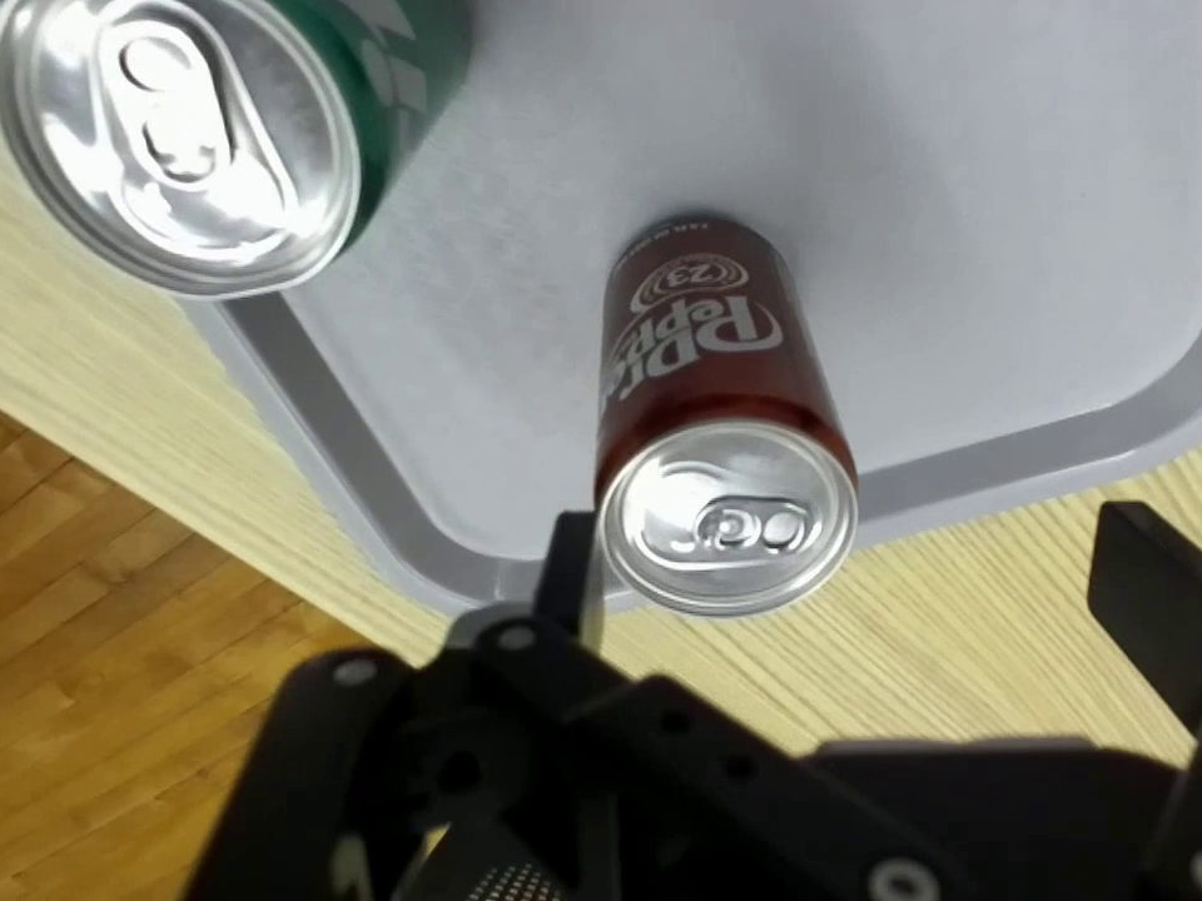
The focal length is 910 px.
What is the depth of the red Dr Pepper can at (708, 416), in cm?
19.6
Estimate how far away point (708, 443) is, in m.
0.177
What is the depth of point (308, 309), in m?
0.274
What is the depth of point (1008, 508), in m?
0.309
